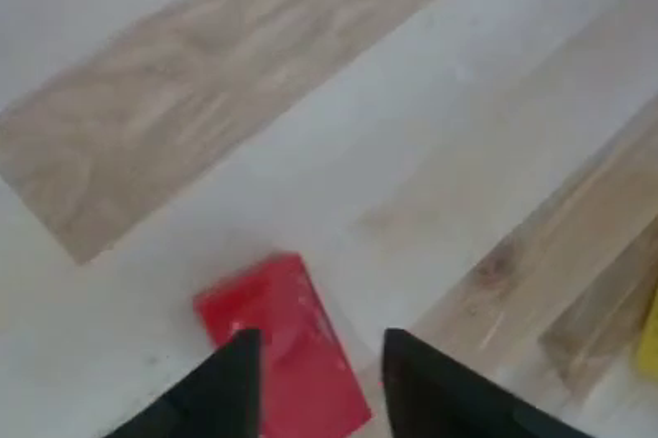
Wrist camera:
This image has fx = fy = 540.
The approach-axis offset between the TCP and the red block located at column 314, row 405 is 4.4 centimeters.
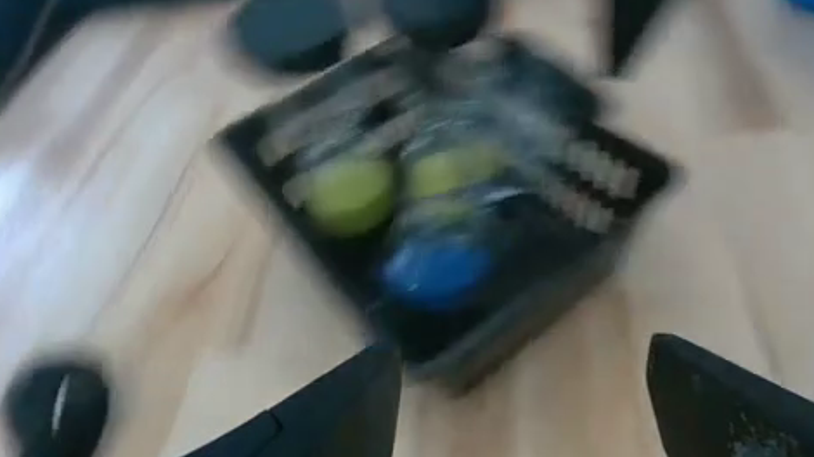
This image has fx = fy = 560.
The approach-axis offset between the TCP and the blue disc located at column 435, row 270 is 8.5 centimeters.
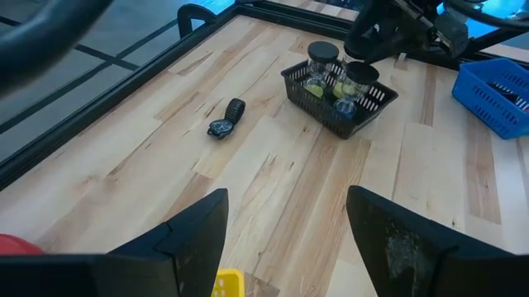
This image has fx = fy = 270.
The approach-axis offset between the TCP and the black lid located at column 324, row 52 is 32.2 centimeters.
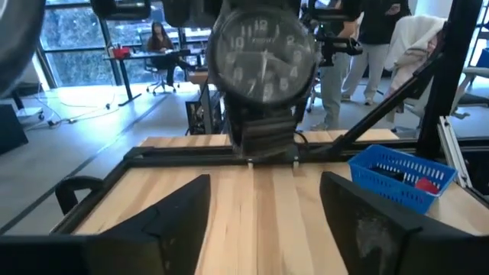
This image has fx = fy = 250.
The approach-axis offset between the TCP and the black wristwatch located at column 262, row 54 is 1.9 centimeters.
